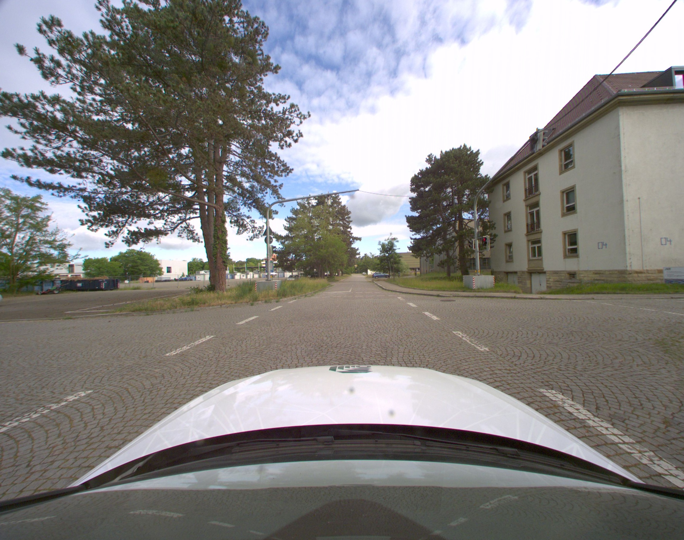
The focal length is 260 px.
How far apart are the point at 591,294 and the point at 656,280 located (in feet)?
24.1

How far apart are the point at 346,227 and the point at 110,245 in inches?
1778

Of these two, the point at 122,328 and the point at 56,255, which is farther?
the point at 56,255

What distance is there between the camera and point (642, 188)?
16445 mm

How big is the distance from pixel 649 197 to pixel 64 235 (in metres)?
50.6

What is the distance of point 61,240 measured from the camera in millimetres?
27247

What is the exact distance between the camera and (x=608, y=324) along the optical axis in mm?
6465

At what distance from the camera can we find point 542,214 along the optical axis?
77.9 feet

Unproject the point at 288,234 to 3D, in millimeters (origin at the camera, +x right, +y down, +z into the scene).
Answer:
(-13154, -7459, 57281)

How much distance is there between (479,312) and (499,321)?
151cm

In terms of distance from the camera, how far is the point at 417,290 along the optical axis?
19280mm

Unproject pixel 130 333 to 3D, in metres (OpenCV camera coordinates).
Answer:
(-6.16, 1.82, 7.28)

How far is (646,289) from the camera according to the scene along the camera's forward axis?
524 inches

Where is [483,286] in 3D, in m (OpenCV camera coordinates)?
(8.86, 1.17, 16.62)

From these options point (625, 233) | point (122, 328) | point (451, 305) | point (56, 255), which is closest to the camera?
point (122, 328)

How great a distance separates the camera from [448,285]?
18.7 metres

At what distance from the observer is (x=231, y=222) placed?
23.2 metres

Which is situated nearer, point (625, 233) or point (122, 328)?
point (122, 328)

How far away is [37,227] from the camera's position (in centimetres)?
2343

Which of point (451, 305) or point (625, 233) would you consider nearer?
point (451, 305)

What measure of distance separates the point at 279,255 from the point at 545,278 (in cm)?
4346

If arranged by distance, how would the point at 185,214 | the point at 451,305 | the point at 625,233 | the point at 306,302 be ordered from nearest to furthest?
the point at 451,305
the point at 306,302
the point at 625,233
the point at 185,214

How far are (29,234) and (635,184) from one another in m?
47.4
